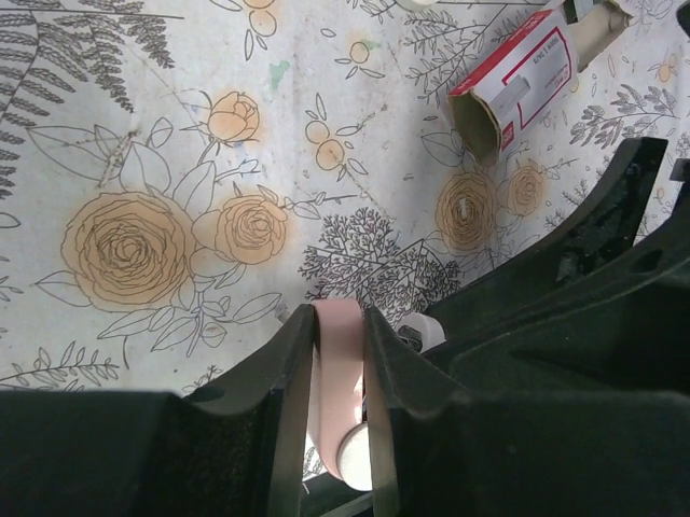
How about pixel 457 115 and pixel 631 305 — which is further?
pixel 457 115

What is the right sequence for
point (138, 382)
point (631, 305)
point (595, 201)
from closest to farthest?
point (631, 305) < point (138, 382) < point (595, 201)

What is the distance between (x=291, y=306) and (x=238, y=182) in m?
0.05

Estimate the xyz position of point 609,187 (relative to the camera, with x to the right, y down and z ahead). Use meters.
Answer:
(0.107, -0.031, 0.169)

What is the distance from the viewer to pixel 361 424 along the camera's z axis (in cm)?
14.5

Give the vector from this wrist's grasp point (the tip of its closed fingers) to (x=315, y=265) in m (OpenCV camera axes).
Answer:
(-0.009, -0.018, 0.022)

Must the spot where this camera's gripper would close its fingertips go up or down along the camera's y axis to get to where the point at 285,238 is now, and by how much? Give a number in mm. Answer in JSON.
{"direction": "up", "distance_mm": 28}

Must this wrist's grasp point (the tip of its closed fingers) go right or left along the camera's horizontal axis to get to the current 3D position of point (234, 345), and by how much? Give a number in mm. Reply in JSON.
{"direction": "left", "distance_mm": 40}

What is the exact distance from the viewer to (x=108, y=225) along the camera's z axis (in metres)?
0.14

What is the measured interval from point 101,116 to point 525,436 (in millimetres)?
145

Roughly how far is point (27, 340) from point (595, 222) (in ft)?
0.69

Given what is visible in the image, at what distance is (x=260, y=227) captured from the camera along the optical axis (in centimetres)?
15.8

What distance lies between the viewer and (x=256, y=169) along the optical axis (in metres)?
0.15

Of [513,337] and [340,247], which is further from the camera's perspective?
[340,247]

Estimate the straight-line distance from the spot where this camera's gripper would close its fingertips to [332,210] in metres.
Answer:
0.05

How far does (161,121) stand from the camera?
13.7 centimetres

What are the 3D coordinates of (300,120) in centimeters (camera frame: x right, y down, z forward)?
(-1.8, -5.4, 15.8)

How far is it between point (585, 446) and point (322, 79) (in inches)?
6.14

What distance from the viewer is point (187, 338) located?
0.499ft

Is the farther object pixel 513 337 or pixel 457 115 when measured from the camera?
pixel 457 115

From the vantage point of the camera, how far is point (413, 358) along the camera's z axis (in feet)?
0.32

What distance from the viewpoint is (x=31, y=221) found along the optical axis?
125 mm

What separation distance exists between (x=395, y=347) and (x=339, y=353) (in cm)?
3.8

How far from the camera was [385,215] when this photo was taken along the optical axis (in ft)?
0.60

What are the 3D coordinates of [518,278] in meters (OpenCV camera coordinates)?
(0.073, 0.006, 0.180)

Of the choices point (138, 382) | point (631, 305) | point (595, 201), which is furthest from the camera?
point (595, 201)

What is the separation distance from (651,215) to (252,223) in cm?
27.2
